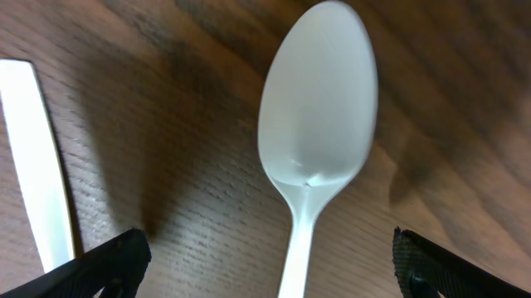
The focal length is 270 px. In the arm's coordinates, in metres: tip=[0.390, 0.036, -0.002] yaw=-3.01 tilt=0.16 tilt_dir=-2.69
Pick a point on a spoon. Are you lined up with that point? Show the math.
Spoon: at (319, 102)
Spot straight below the gripper: (261, 222)
Offset right in the image: about 0.018 m
Offset up in the image: about 0.049 m
Image right, in the arm's axes = (cos(yaw), sin(yaw)) = (cos(-3.01), sin(-3.01)) = (-0.991, -0.131)
Image up, in the arm's axes = (-sin(yaw), cos(yaw)) = (0.131, -0.991)
Move = offset right * image right + offset up * image up = 0.018 * (-0.991, -0.131) + 0.049 * (0.131, -0.991) = (-0.011, -0.051) m
New position = tip + move = (0.390, 0.036) + (-0.011, -0.051) = (0.379, -0.015) m
Distance to move = sqrt((-0.011)^2 + (-0.051)^2) = 0.052 m
Lined up (within 0.02 m)? 0.052 >= 0.02, so no
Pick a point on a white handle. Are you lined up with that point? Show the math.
White handle: at (295, 266)
Spot straight below the gripper: (261, 222)
Offset right in the image: about 0.015 m
Offset up in the image: about -0.024 m
Image right, in the arm's axes = (cos(yaw), sin(yaw)) = (cos(-3.01), sin(-3.01)) = (-0.991, -0.131)
Image up, in the arm's axes = (-sin(yaw), cos(yaw)) = (0.131, -0.991)
Move = offset right * image right + offset up * image up = 0.015 * (-0.991, -0.131) + (-0.024) * (0.131, -0.991) = (-0.018, 0.022) m
New position = tip + move = (0.390, 0.036) + (-0.018, 0.022) = (0.372, 0.058) m
Distance to move = sqrt((-0.018)^2 + 0.022^2) = 0.028 m
Lined up (within 0.02 m)? 0.028 >= 0.02, so no
